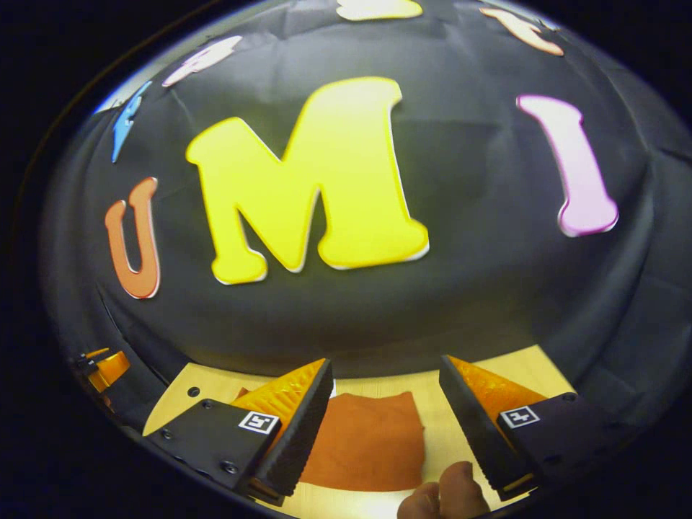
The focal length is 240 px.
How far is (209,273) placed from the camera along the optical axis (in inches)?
13.18

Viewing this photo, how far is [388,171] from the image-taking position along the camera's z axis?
0.26 meters

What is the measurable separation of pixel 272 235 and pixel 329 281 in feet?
0.34

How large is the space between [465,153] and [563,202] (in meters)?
0.19

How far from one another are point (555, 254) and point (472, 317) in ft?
0.62

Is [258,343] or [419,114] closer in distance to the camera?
[419,114]

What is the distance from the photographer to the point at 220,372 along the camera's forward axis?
496 millimetres

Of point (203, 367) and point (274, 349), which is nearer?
point (274, 349)

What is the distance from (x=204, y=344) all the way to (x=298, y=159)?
0.46 m

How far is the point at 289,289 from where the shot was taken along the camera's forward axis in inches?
12.71

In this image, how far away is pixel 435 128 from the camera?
0.24m

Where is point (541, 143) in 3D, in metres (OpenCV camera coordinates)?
(0.284, -0.208, 0.212)

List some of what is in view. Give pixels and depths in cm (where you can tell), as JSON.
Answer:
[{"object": "folded orange garment", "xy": [367, 443]}, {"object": "wooden table", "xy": [548, 375], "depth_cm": 28.2}]

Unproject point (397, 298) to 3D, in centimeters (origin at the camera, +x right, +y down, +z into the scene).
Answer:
(7.1, 6.2, 31.2)

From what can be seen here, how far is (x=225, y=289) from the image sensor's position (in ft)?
1.12

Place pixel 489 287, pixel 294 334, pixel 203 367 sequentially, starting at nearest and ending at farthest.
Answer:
pixel 489 287 < pixel 294 334 < pixel 203 367

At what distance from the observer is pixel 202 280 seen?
1.120 feet

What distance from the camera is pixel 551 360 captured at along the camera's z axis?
1.137 feet
